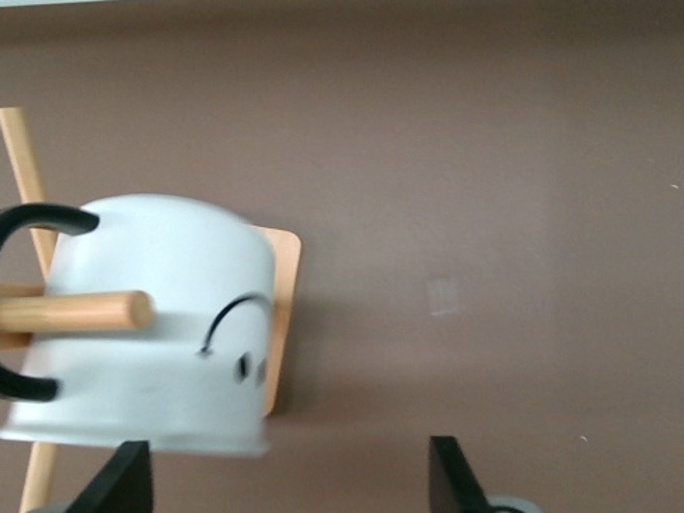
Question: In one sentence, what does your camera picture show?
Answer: It shows a white mug with a black handle at a wooden peg rack on a brown surface, with my gripper fingers at the bottom.

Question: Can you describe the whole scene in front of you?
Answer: A white mug with a black handle and dark markings on its side is at a light wooden rack with pegs. The rack is on a plain brown surface that is mostly empty. My two dark gripper fingers show along the bottom edge of the view.

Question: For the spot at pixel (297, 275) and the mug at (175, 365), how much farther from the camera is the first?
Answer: I'd say 30.2 cm.

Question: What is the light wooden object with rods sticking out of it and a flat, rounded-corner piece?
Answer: It looks like a wooden mug rack.

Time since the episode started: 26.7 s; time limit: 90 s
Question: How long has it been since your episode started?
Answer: 26.7 s

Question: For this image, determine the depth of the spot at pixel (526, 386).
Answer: Looks like 45.7 cm.

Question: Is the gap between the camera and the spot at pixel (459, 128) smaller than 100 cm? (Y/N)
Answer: Y

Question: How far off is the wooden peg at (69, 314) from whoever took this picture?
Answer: 14.1 cm from the camera.

